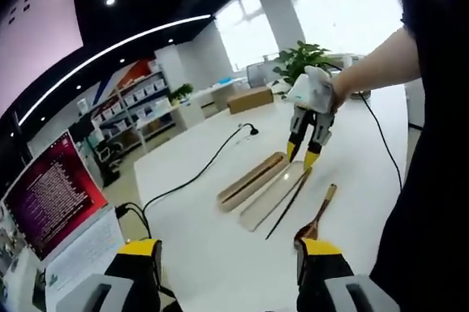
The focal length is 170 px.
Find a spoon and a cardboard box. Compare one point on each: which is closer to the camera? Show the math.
Spoon: at (318, 218), depth ~ 29.8 cm
Cardboard box: at (251, 99), depth ~ 104.5 cm
Depths: 29.8 < 104.5
Closer: spoon
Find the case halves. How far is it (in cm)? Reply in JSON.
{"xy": [253, 180], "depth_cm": 45.6}
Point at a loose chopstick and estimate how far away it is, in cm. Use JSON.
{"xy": [290, 203], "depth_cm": 36.3}
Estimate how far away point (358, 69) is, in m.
0.227
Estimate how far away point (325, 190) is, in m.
0.354
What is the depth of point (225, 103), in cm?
355.7
